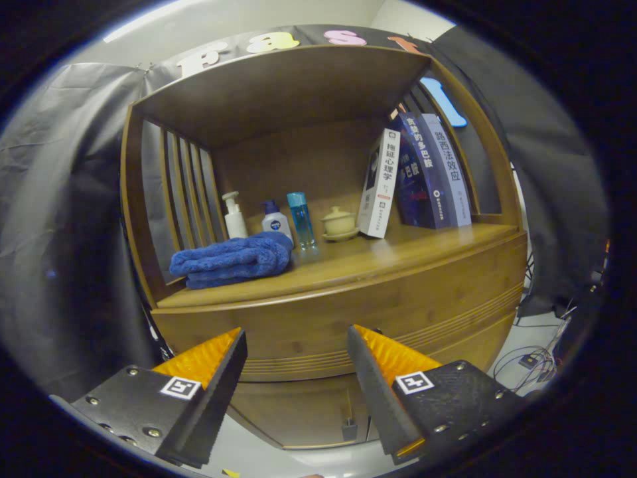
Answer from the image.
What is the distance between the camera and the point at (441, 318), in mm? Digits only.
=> 228
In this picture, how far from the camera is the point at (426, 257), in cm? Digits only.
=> 23.1
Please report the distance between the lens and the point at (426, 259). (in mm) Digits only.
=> 230
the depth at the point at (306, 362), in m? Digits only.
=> 0.226
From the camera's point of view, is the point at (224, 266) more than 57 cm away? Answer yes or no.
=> no
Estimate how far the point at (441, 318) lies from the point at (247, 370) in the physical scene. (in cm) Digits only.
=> 26.3
